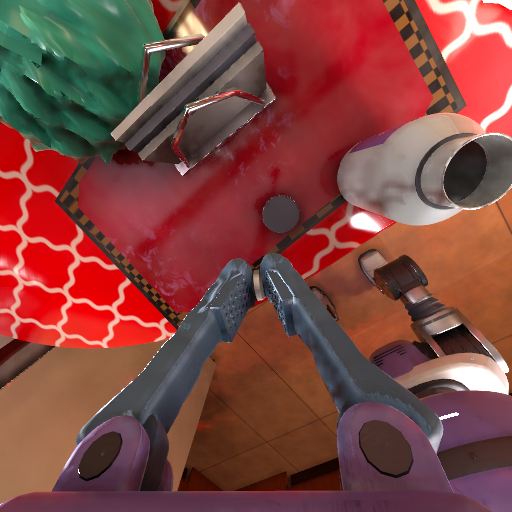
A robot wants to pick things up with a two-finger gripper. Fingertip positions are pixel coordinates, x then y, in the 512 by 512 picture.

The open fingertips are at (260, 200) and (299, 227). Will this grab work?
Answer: Yes

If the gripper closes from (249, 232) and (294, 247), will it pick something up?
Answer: No

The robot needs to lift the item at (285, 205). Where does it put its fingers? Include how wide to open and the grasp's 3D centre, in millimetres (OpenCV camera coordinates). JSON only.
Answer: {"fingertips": [[254, 216], [305, 210]], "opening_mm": 69, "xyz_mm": [33, -58, 303]}

